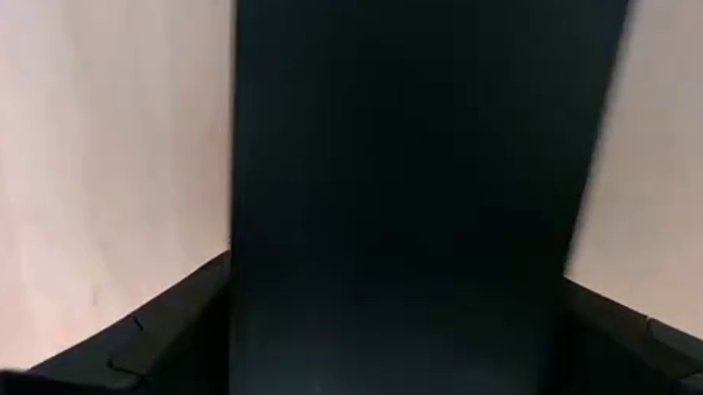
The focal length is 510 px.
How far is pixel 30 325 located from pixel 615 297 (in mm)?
158

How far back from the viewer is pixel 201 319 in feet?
0.243

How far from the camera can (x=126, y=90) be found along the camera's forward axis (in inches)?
4.61

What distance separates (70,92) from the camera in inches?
4.61

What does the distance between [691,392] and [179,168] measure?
10.7 cm

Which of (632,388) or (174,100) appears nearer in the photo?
(632,388)

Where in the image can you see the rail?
[392,142]

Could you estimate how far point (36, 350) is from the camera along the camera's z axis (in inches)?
5.45

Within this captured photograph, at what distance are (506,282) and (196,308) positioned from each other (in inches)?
1.94

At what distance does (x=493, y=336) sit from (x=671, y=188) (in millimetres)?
70

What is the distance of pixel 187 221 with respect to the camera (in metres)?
0.127

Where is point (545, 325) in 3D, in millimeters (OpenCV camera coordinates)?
(31, 21, 83)

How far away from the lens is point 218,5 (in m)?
0.111

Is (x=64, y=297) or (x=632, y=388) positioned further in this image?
(x=64, y=297)

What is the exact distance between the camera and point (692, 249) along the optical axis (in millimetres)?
128

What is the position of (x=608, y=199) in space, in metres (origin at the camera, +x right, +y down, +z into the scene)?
(0.062, 0.001, 0.124)

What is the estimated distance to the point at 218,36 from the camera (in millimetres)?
113

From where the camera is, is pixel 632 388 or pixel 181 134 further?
pixel 181 134
